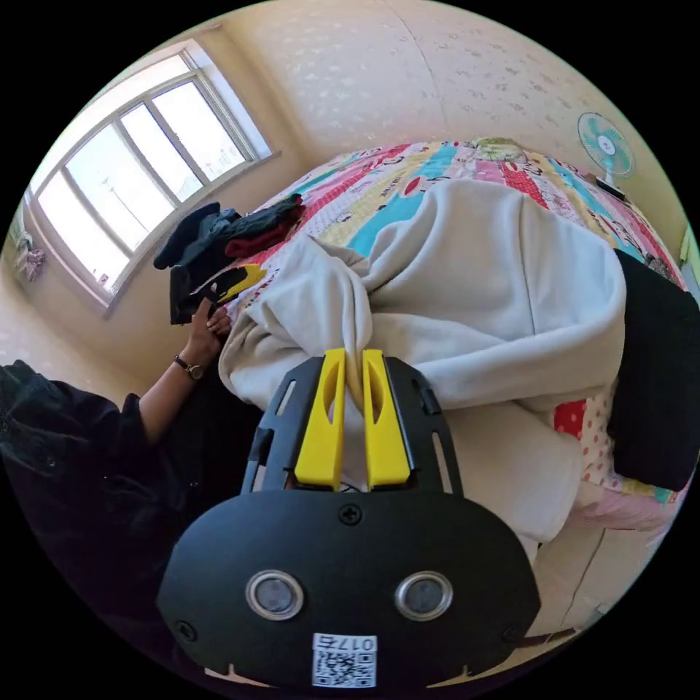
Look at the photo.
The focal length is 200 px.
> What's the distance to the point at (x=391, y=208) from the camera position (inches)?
17.2 inches
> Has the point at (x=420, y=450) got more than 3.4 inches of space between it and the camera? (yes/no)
no
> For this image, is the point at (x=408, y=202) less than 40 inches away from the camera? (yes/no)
yes
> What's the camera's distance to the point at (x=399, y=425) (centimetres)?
7.5 centimetres
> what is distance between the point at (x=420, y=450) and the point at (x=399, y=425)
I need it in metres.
0.013 metres
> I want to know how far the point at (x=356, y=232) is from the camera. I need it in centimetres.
41.3 centimetres
